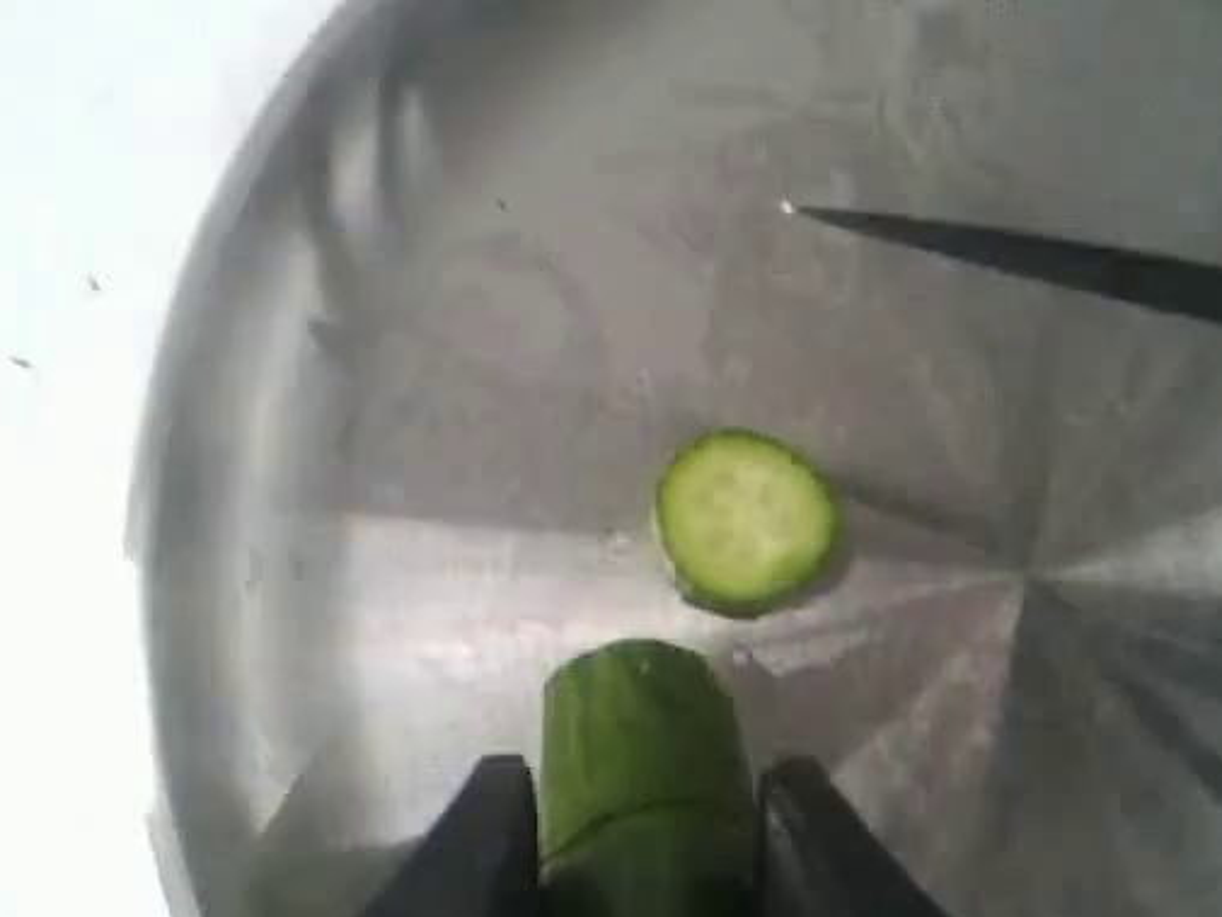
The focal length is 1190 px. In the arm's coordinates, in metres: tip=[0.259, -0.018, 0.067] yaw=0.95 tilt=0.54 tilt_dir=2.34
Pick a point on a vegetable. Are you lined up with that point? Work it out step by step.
Vegetable: pixel (644, 848)
Spot straight below the gripper: (648, 844)
Offset right in the picture ≈ -0.003 m
Offset up in the picture ≈ 0.000 m
Picture right, in the arm's axes = (cos(yaw), sin(yaw)) = (cos(0.95), sin(0.95)) = (0.582, 0.813)
Picture up, in the arm's axes = (-sin(yaw), cos(yaw)) = (-0.813, 0.582)
Move = offset right × picture right + offset up × picture up = -0.003 × (0.582, 0.813) + 0.000 × (-0.813, 0.582) = (-0.002, -0.002) m
New position = tip + move = (0.259, -0.018) + (-0.002, -0.002) = (0.257, -0.020) m
Length of the move = √((-0.002)² + (-0.002)²) = 0.003 m
Lined up (within 0.02 m)? 0.003 < 0.02, so yes
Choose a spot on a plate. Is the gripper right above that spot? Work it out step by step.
Plate: pixel (347, 364)
Spot straight below the gripper: (648, 844)
Offset right in the picture ≈ -0.039 m
Offset up in the picture ≈ 0.065 m
Picture right, in the arm's axes = (cos(yaw), sin(yaw)) = (cos(0.95), sin(0.95)) = (0.582, 0.813)
Picture up, in the arm's axes = (-sin(yaw), cos(yaw)) = (-0.813, 0.582)
Move = offset right × picture right + offset up × picture up = -0.039 × (0.582, 0.813) + 0.065 × (-0.813, 0.582) = (-0.076, 0.006) m
New position = tip + move = (0.259, -0.018) + (-0.076, 0.006) = (0.183, -0.012) m
Length of the move = √((-0.076)² + 0.006²) = 0.076 m
Lined up (within 0.02 m)? 0.076 ≥ 0.02, so no
